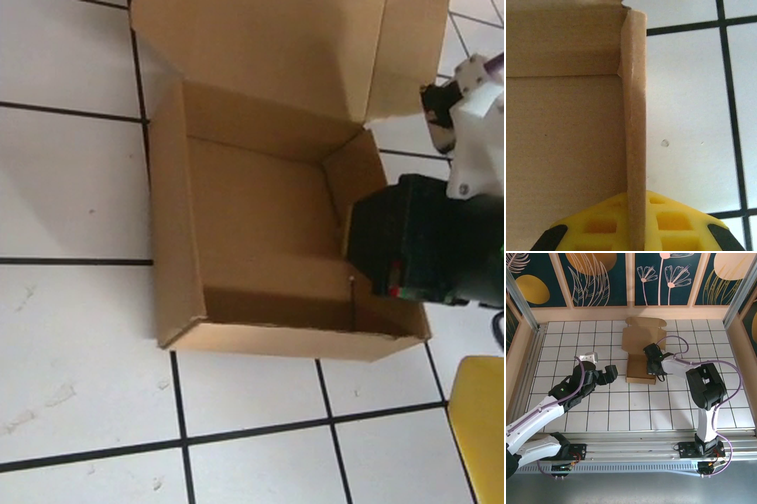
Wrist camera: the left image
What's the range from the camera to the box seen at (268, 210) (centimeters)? About 38.8 cm.
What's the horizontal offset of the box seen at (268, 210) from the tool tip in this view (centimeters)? Should be 6.3 cm to the right.
